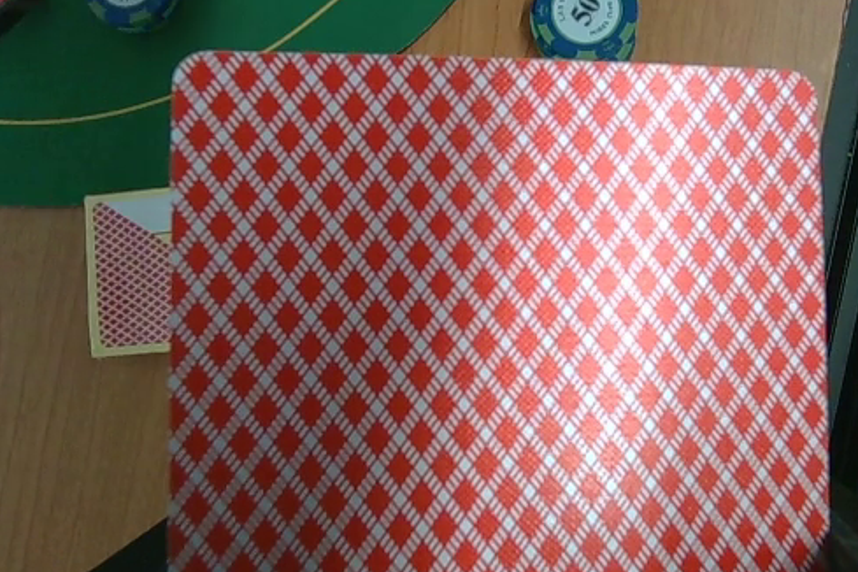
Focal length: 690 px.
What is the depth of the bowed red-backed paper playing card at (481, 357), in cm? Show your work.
Physical span ≈ 6.2 cm
Edges: (174, 357), (823, 357)
Span in the image = 823 - 174 = 649 px
Distance = focal length × physical span / span in the image = 690 × 6.2 / 649 = 6.6 cm
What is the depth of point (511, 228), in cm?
6.5
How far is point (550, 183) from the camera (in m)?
0.07
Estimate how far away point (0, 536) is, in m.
0.29
